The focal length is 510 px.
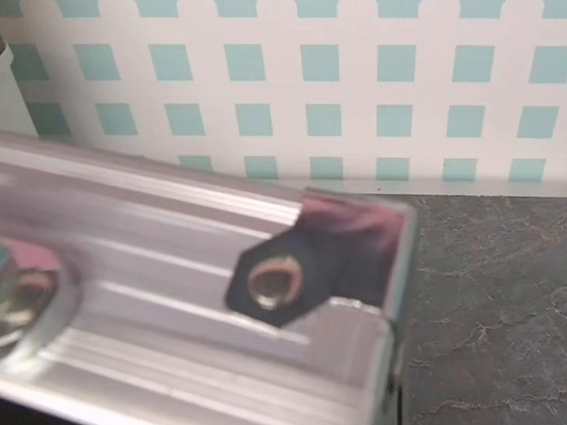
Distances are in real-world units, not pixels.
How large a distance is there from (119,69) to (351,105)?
192mm

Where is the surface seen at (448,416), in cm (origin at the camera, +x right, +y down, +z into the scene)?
(9.7, 11.0, 29.0)

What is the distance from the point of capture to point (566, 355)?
304mm

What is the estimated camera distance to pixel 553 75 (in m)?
0.38

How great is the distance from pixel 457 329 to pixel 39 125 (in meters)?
0.39

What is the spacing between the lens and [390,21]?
37.6cm

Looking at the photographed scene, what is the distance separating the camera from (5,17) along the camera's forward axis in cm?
43.0

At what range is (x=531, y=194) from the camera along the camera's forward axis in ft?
1.44

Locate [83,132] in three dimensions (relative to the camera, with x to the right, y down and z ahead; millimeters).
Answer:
(-174, -68, 490)

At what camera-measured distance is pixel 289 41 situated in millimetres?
401

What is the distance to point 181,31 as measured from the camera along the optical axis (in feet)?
1.35

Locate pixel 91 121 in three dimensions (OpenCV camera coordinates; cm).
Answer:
(-16.4, -7.6, 48.0)

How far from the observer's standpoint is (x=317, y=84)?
1.380ft

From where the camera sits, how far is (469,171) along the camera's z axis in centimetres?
45.0

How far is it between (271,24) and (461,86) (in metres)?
0.16
